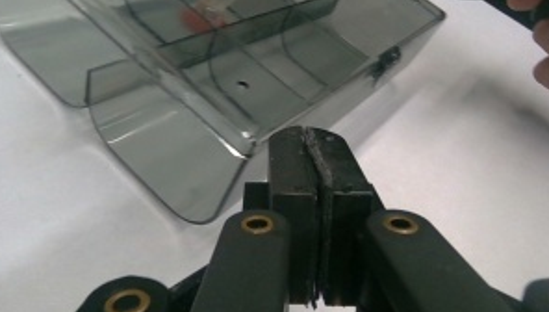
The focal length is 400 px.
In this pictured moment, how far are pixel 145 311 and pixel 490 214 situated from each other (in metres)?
0.199

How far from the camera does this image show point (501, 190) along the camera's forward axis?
226 mm

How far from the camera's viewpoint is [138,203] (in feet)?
0.440

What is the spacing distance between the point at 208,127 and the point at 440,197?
14.0 cm

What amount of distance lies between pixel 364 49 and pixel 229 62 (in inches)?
4.05

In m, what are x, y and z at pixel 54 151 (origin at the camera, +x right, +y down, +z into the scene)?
(-0.075, -0.002, 0.134)

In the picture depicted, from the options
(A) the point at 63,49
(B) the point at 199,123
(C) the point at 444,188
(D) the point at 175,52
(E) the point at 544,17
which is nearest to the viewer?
(B) the point at 199,123

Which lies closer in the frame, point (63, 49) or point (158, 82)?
point (158, 82)

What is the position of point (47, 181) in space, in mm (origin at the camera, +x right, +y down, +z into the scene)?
(-73, 8, 127)

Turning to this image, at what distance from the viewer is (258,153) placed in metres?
0.106

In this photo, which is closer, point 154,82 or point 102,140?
point 154,82

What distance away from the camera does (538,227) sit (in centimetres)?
21.7

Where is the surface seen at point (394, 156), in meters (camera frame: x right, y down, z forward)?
(0.061, 0.000, 0.207)

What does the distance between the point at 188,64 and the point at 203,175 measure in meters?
0.070

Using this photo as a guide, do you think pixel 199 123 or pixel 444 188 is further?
pixel 444 188

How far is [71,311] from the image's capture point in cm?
10.6

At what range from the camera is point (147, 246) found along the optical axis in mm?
126

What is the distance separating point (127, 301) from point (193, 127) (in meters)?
0.058

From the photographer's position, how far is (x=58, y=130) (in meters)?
0.140

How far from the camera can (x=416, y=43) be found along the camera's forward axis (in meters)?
0.212

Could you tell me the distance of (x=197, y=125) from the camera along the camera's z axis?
0.349 feet

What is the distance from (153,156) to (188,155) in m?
0.018

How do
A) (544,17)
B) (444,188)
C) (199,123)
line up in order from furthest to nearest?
(544,17)
(444,188)
(199,123)
